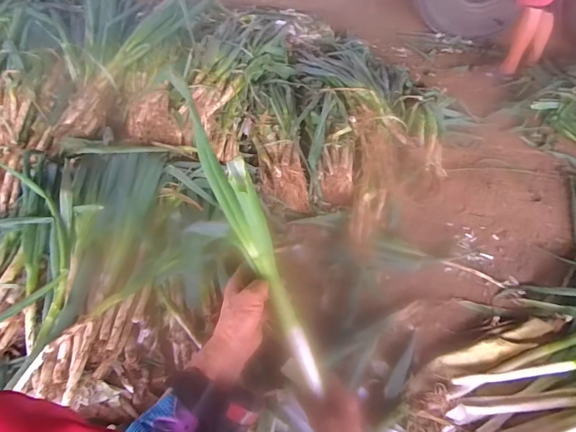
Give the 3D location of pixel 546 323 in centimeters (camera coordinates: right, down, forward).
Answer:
(78.3, 32.4, 114.2)

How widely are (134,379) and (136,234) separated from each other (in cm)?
41.2

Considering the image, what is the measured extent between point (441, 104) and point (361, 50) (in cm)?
66.3

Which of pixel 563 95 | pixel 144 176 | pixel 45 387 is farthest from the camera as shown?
pixel 563 95

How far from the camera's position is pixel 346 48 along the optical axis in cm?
245.1

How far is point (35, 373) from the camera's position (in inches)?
32.41

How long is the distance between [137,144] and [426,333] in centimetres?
121.8

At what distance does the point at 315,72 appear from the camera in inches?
86.20

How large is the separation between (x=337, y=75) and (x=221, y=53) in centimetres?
71.3

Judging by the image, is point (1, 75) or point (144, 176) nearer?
point (144, 176)

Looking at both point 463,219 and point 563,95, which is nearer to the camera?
point 463,219

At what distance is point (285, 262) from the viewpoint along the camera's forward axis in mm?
1193

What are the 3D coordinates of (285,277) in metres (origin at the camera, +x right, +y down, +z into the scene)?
(-0.007, 0.191, 1.142)

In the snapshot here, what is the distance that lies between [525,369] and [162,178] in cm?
122.1

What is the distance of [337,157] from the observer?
63.29 inches

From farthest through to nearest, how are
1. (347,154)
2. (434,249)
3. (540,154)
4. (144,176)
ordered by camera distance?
(540,154), (347,154), (434,249), (144,176)

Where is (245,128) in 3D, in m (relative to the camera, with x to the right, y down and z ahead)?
(-0.199, -0.410, 1.712)

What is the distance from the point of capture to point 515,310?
1.167 metres

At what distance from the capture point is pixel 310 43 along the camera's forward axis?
8.795 feet

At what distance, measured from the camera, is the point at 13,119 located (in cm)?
154.0

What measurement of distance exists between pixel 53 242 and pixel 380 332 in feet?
3.225

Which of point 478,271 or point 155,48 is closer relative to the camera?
point 478,271

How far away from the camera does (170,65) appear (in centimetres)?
163.5
